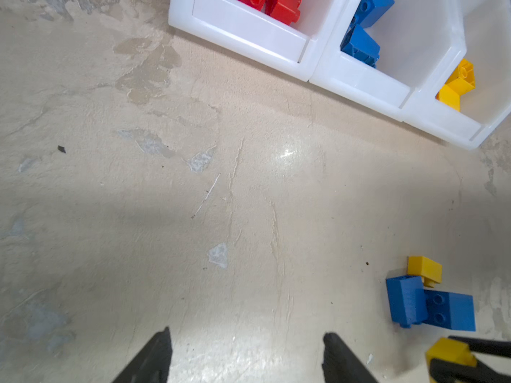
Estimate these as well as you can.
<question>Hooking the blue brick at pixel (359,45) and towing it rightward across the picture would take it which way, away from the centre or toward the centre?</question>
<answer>away from the centre</answer>
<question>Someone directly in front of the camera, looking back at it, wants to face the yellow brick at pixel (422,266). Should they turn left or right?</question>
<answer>left</answer>
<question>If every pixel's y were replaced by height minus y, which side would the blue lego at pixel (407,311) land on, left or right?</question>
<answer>right</answer>
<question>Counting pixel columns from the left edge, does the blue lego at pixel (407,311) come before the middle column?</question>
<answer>no</answer>
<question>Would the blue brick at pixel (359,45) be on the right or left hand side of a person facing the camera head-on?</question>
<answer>left</answer>
